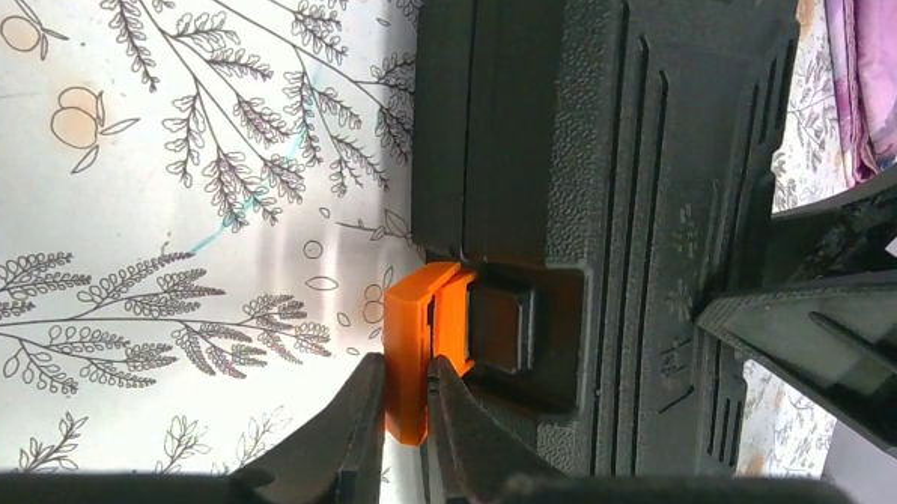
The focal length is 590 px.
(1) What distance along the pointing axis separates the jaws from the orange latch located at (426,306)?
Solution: 0.7 cm or so.
